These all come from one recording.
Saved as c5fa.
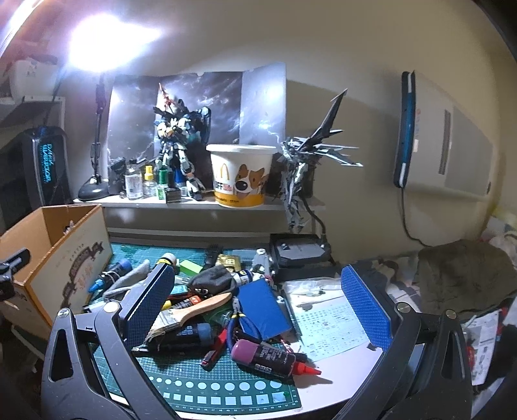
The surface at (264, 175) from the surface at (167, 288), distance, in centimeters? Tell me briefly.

It comes to 39.7 cm.

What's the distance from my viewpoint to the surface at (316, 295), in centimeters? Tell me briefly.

Roughly 39.9 cm from the viewpoint.

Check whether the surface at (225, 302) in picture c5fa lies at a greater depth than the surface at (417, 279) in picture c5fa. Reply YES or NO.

NO

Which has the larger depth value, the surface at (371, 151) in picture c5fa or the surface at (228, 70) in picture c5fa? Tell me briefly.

It's the surface at (371, 151) in picture c5fa.

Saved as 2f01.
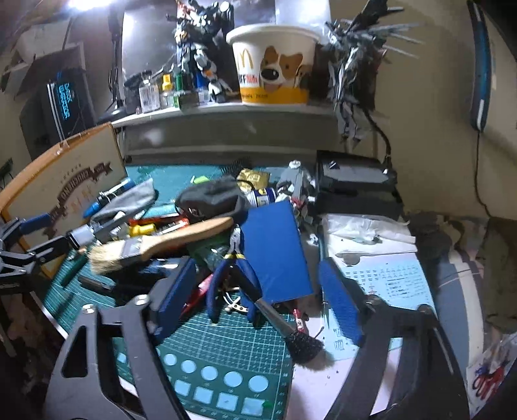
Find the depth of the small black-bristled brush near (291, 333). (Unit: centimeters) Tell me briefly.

That's 15.3 cm.

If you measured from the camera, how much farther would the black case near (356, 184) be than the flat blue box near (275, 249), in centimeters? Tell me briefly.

The black case near (356, 184) is farther by 5.6 cm.

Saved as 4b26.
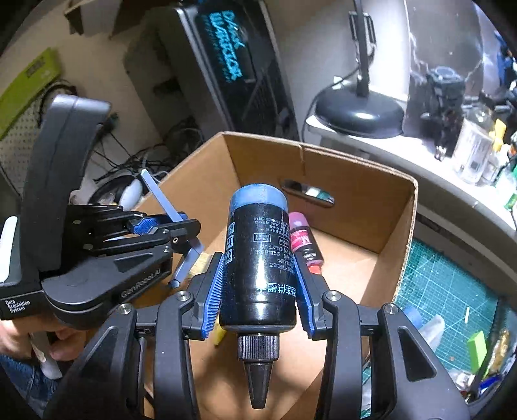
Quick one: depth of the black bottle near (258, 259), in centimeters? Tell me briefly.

Roughly 9.7 cm.

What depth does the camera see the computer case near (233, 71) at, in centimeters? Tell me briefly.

Roughly 26.2 cm.

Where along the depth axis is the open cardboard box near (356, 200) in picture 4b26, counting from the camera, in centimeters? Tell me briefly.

It's 21.8 cm away.

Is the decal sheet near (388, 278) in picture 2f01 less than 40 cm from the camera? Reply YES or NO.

YES

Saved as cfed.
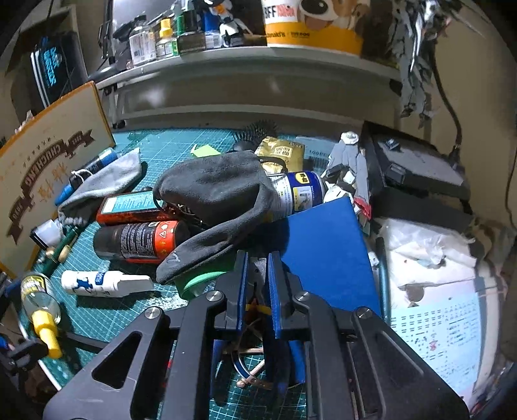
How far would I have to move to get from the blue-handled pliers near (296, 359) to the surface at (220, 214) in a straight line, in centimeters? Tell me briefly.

Somewhere around 10.2 cm.

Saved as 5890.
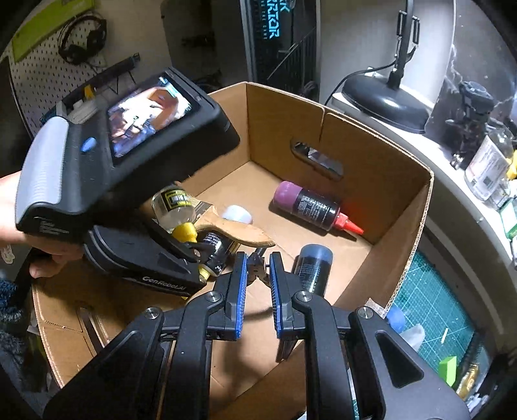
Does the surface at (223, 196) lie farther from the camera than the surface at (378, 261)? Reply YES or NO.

YES

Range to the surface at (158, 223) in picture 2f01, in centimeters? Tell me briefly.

25.7 cm from the camera.

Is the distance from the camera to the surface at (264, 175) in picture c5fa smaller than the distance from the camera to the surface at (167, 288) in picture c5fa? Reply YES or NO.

NO

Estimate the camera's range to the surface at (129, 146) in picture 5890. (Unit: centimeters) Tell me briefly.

It's 6.6 cm away.

